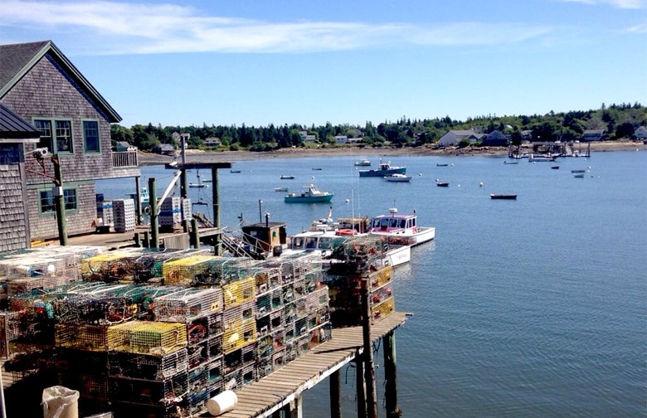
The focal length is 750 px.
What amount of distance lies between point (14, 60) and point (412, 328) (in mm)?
18675

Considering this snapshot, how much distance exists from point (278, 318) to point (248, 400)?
92.7 inches

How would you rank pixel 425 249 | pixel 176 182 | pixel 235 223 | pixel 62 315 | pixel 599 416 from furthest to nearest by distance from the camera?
pixel 235 223
pixel 425 249
pixel 176 182
pixel 599 416
pixel 62 315

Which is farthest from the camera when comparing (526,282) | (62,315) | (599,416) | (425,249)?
(425,249)

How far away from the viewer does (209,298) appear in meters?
13.5

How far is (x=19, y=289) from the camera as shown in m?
15.4

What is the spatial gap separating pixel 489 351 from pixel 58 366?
63.0 ft

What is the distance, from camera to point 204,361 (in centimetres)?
1330

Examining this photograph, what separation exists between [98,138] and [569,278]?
27.1 metres

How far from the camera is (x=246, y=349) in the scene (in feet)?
47.4

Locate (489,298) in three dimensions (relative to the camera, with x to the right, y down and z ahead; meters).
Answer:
(8.26, 4.47, 37.38)

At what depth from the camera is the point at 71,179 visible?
26562 millimetres

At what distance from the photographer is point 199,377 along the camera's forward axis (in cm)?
1316

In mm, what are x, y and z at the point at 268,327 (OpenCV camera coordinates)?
(-1128, 2417, 15383)

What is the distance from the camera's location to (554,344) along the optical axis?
29.6 m

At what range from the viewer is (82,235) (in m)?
26.7

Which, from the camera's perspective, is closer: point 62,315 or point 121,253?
point 62,315

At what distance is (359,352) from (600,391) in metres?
11.3

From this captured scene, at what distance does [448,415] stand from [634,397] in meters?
6.46

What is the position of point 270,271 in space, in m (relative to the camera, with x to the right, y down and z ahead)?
(-1.10, 1.30, 15.66)

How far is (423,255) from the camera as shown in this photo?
51.6m

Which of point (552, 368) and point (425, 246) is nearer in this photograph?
point (552, 368)

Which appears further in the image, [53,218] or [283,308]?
[53,218]
